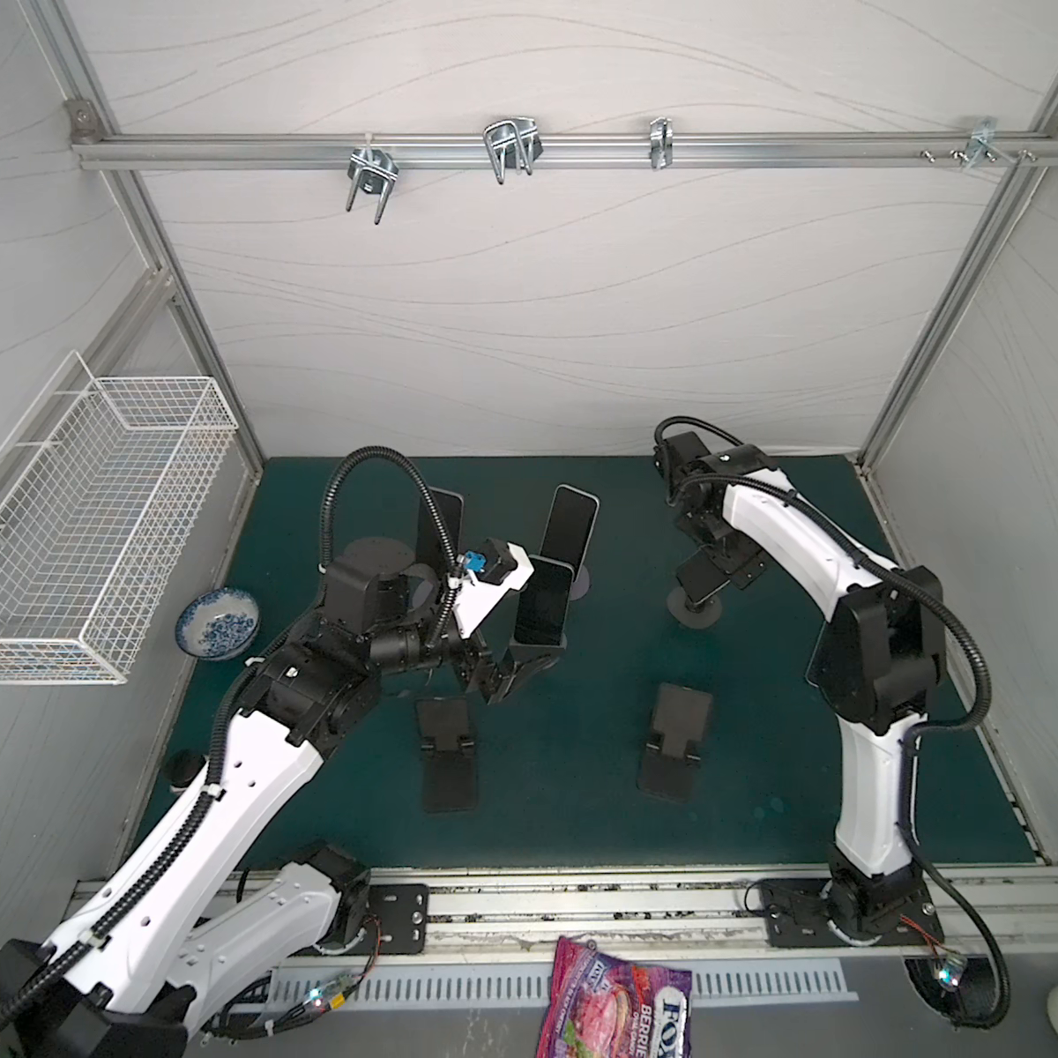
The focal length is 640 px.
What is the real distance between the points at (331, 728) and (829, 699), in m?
0.436
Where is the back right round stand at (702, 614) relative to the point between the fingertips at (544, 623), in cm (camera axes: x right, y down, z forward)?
25.4, 4.5, 36.3
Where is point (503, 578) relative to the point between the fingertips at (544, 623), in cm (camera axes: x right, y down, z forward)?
-3.6, -5.6, -9.9
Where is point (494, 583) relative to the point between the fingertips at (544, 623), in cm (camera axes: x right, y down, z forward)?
-4.5, -5.2, -9.8
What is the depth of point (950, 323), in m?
1.026
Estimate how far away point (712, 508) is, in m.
0.698
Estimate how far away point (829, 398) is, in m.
1.189
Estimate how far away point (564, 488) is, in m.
0.971
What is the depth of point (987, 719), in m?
0.968
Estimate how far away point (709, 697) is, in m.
0.810
